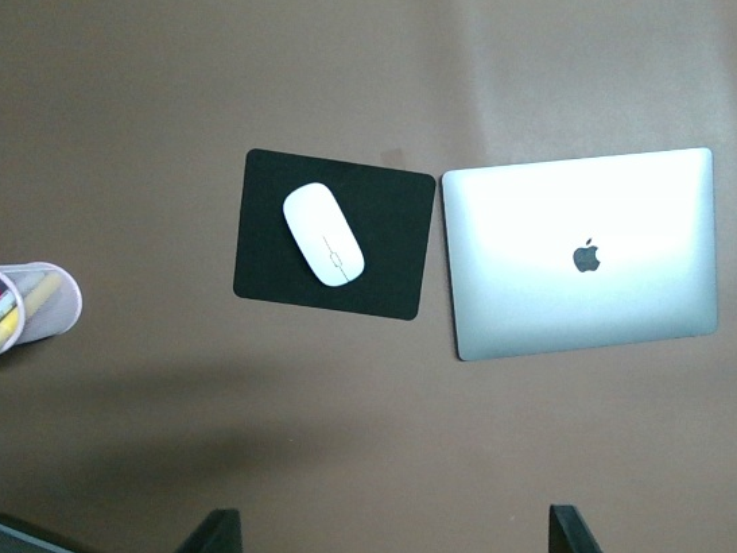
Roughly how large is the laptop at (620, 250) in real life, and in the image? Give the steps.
Real span ≈ 30.3 cm
Edge pixels: (450, 266), (715, 242)
Span in pixels = √((715 - 450)² + (266 - 242)²) = 266 px
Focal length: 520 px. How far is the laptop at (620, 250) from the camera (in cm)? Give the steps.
Depth = focal length × real span / span in pixels = 520 × 30.3 / 266 = 59.2 cm
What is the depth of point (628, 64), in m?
0.565
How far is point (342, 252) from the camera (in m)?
0.557
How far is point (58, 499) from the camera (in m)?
0.600
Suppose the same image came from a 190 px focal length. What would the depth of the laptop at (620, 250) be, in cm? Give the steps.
Depth = focal length × real span / span in pixels = 190 × 30.3 / 266 = 21.6 cm
